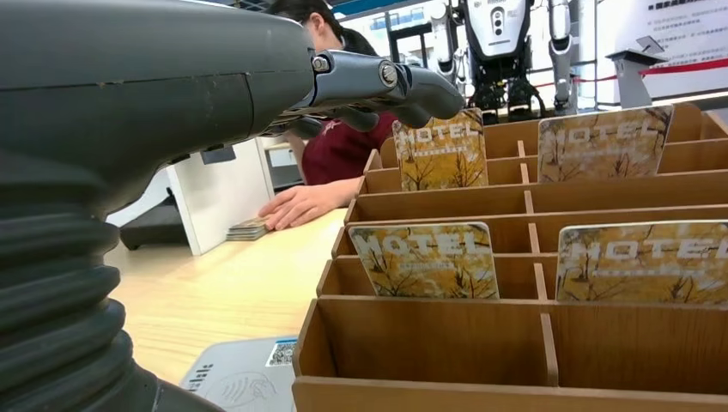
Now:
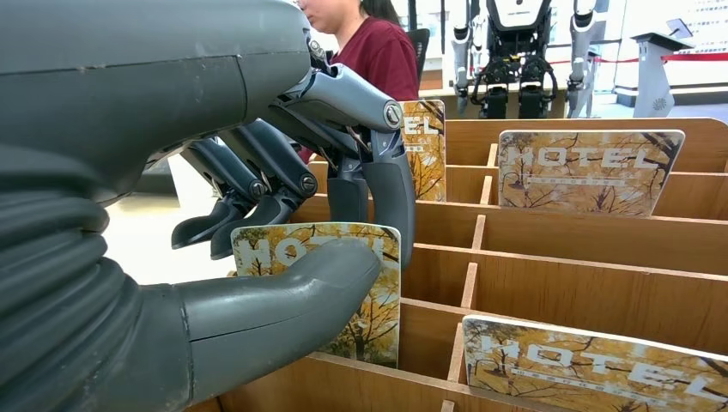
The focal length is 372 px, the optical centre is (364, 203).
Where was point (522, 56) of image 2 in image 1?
[507, 82]
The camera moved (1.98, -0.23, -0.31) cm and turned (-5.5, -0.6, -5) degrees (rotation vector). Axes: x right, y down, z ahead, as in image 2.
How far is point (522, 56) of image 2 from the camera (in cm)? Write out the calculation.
Same point in image 1: (507, 82)
Lens distortion: small
Corrected for the turn = (507, 82) rotated by (5.5, 0.6, 5) degrees = (529, 54)
Parallax in x = 529 - 522 = 7 px, too small to triangulate
Estimated depth: about 122.2 cm
